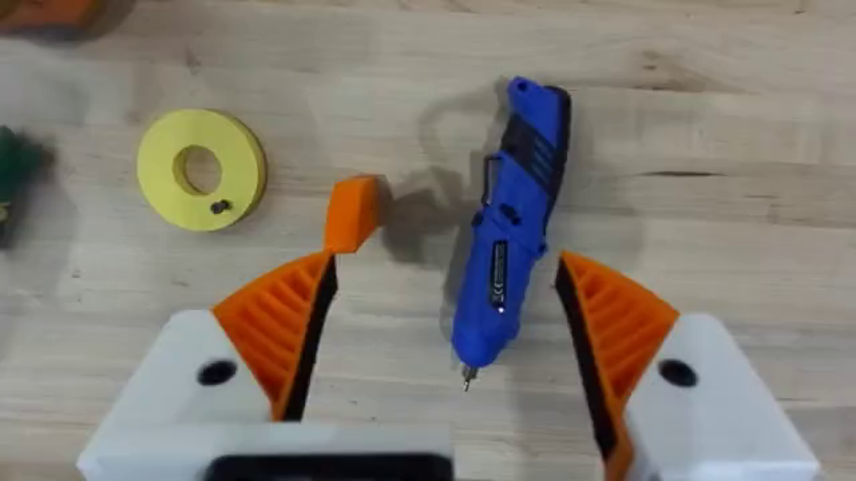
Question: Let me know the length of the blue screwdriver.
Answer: 201 mm

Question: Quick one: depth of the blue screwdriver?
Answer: 332 mm

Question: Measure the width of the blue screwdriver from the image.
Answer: 51 mm

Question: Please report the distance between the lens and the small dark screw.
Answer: 354 mm

